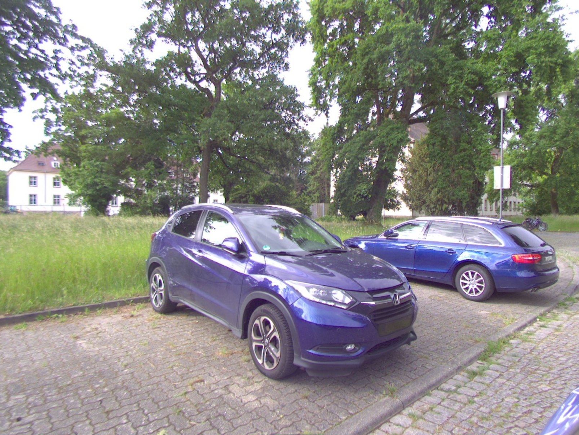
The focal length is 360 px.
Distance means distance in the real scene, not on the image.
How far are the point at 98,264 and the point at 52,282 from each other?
2.42ft

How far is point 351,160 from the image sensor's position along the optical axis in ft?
76.2

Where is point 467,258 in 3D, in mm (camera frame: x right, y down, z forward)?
(3232, 708, 6464)

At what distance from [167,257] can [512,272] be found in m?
5.51

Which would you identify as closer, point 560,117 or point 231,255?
point 231,255

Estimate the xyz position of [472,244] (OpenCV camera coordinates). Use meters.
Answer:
(3.34, 0.48, 6.50)

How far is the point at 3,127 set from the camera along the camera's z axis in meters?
21.6

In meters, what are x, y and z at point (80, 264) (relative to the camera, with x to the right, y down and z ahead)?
(-3.57, 0.78, 6.22)

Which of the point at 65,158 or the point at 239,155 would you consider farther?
the point at 65,158

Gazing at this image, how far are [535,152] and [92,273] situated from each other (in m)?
54.0

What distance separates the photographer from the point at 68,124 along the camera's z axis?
146 feet

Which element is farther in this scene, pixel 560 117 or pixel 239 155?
pixel 560 117

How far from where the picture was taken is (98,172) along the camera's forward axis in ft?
147

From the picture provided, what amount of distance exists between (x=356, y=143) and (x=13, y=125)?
2116cm

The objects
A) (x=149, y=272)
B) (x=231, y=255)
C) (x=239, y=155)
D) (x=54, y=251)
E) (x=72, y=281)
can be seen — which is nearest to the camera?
(x=231, y=255)

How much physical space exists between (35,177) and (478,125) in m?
87.5

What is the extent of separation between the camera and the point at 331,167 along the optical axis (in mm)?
30287

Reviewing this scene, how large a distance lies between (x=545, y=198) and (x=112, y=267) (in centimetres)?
6592

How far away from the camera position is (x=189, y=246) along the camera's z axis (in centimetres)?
462

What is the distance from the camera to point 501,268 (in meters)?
6.08

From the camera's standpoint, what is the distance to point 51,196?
80.2 meters

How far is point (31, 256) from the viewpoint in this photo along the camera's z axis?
6.19m

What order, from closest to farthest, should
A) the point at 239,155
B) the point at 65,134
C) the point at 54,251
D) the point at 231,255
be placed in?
the point at 231,255 < the point at 54,251 < the point at 239,155 < the point at 65,134
